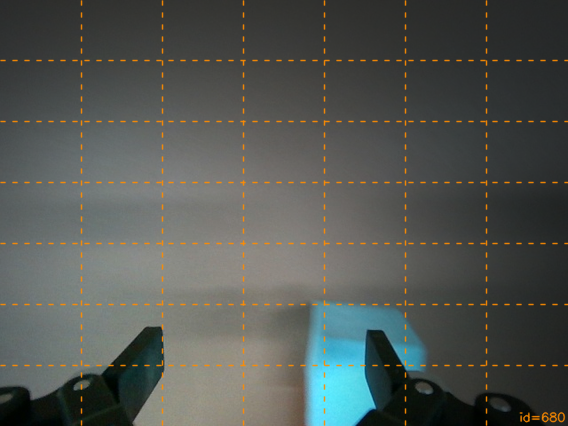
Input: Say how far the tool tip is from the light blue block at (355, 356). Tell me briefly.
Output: Distance is 0.062 meters.
